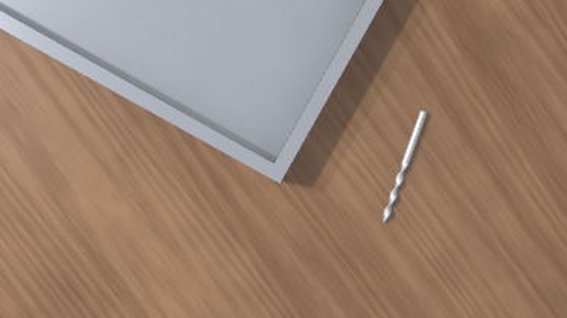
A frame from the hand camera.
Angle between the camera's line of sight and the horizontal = 86°
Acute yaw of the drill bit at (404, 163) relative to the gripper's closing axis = 70°
